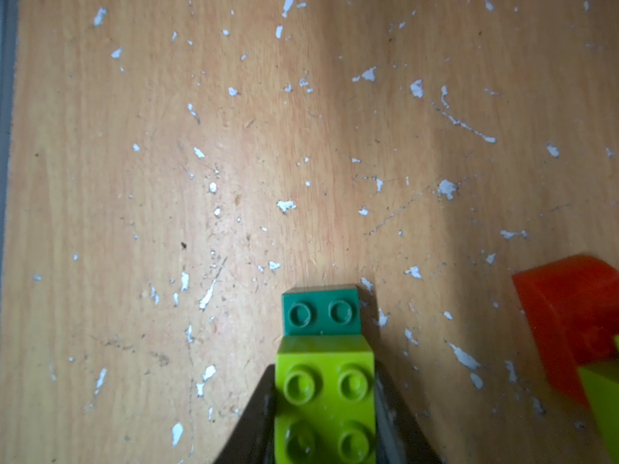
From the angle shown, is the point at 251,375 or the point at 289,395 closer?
the point at 289,395

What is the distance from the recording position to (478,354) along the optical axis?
11.4 centimetres

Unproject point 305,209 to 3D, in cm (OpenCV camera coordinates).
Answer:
(-0.2, -1.0, 12.9)

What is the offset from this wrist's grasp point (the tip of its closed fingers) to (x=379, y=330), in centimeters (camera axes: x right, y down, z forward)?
(2.9, -0.8, 2.4)

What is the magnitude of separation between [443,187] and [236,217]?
102mm

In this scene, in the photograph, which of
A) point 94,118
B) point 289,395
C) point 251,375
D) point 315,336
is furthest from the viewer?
point 94,118

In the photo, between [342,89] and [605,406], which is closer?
[605,406]

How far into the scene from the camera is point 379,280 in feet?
0.399

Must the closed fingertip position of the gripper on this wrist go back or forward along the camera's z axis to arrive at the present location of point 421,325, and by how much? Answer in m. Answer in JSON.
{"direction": "forward", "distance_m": 0.022}

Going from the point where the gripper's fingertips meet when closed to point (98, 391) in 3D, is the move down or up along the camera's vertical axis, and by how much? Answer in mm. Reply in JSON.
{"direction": "down", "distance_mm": 22}

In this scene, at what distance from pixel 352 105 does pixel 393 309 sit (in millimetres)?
96

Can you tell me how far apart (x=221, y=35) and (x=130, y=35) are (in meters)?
0.054

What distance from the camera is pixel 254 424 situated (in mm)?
69

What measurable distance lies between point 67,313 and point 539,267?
0.752 feet

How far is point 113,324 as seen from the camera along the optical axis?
133mm

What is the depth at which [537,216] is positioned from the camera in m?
0.118

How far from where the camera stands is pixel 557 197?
11.8 centimetres

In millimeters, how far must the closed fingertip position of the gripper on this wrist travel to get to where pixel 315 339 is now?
12

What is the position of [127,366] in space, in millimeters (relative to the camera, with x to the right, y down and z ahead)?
(-89, 61, 130)

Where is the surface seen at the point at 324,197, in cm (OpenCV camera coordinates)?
(0.8, -1.6, 12.8)

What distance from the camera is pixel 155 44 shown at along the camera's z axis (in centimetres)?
14.8

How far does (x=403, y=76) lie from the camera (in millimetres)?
131

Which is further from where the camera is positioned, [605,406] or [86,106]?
[86,106]

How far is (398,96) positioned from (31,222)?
0.204 metres

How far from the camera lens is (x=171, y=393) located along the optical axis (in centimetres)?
12.6

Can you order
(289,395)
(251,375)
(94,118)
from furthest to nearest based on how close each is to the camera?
(94,118)
(251,375)
(289,395)

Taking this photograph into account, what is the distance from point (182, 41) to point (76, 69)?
64 mm
